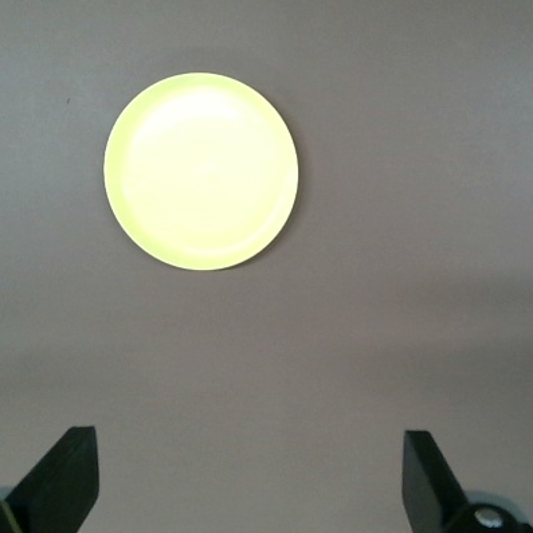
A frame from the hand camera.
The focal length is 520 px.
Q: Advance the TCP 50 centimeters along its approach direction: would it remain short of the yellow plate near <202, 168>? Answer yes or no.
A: No.
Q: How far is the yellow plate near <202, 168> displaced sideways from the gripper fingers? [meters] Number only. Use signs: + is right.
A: -0.071
